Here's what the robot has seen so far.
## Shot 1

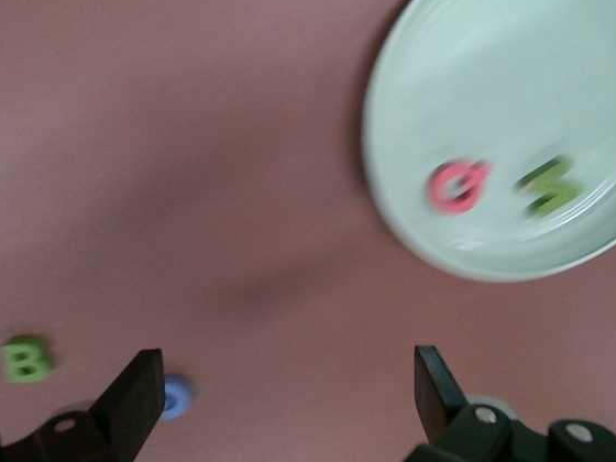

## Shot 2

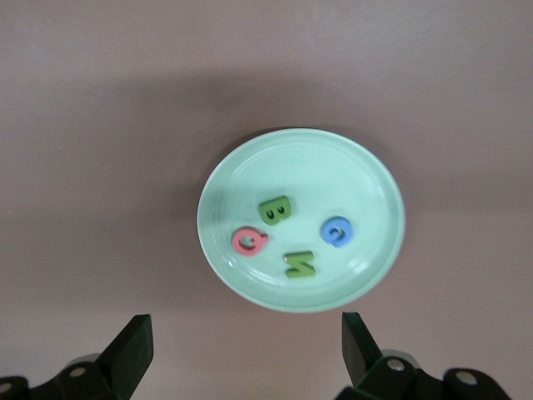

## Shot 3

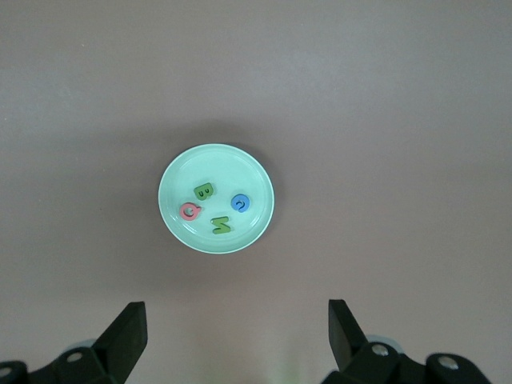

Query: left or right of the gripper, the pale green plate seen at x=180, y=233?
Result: Left
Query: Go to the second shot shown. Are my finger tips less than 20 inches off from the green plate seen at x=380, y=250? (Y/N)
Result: Y
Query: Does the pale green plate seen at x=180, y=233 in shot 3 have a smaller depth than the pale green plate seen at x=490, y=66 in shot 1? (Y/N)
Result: N
